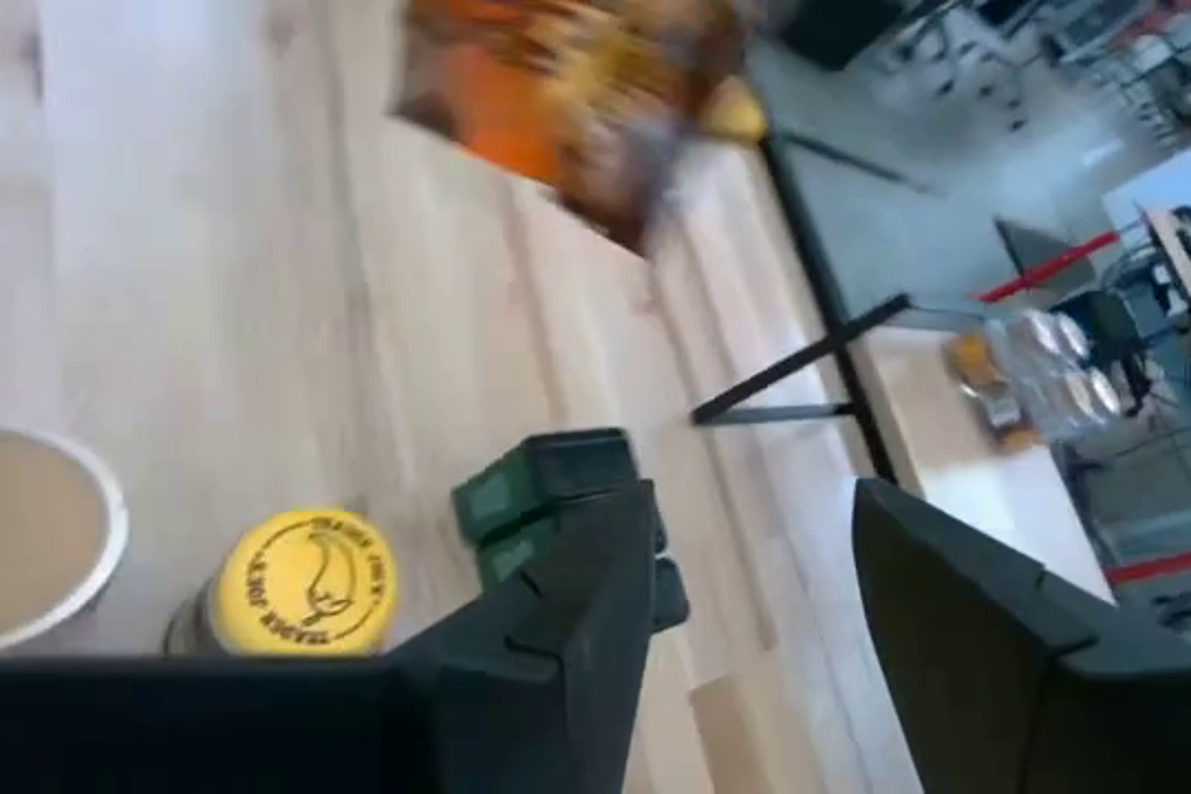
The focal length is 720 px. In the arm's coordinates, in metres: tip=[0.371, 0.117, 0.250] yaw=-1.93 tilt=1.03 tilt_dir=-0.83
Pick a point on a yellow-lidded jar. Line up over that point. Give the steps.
Yellow-lidded jar: pixel (307, 585)
Spot straight below the gripper: (331, 685)
Error right in the image ≈ -0.036 m
Error up in the image ≈ 0.014 m
Image right, in the arm's axes = (cos(yaw), sin(yaw)) = (cos(-1.93), sin(-1.93)) = (-0.352, -0.936)
Image up, in the arm's axes = (-sin(yaw), cos(yaw)) = (0.936, -0.352)
Move = error right · image right + error up · image up = -0.036 · (-0.352, -0.936) + 0.014 · (0.936, -0.352) = (0.026, 0.029) m
Target = tip + move = (0.371, 0.117) + (0.026, 0.029) = (0.397, 0.146) m
Distance to move = √(0.026² + 0.029²) = 0.039 m
Lined up before the move (within 0.02 m)? 0.039 ≥ 0.02, so no
